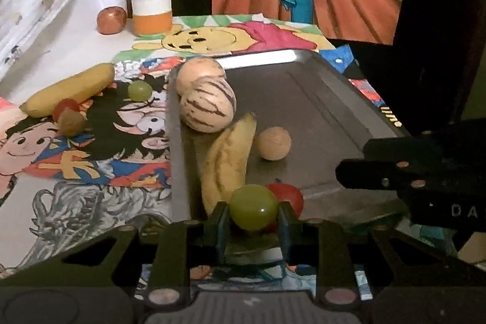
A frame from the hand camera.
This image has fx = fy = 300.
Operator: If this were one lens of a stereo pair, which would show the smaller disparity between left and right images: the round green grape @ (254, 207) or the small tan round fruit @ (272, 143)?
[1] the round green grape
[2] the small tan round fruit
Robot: 2
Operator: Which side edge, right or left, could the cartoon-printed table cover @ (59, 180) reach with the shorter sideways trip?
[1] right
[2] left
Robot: 2
